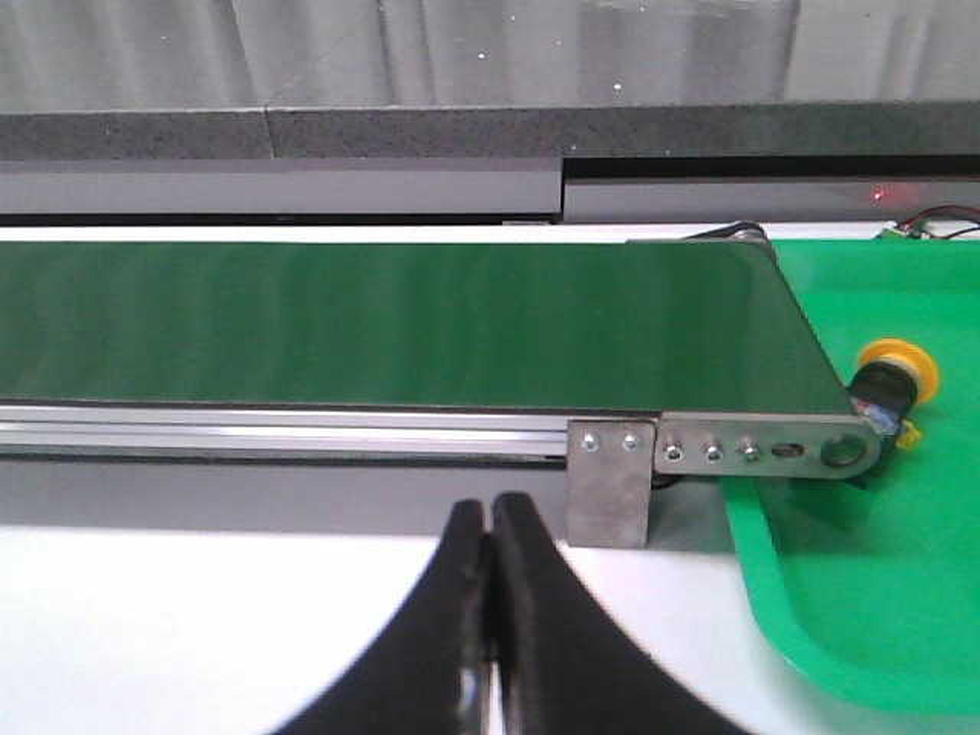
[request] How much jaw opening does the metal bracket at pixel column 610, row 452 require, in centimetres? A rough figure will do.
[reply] 3
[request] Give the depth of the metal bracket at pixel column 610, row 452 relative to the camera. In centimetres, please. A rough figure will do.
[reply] 30
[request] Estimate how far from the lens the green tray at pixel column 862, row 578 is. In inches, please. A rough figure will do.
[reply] 12
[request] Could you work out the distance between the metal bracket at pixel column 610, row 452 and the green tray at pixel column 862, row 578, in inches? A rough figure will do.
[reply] 4
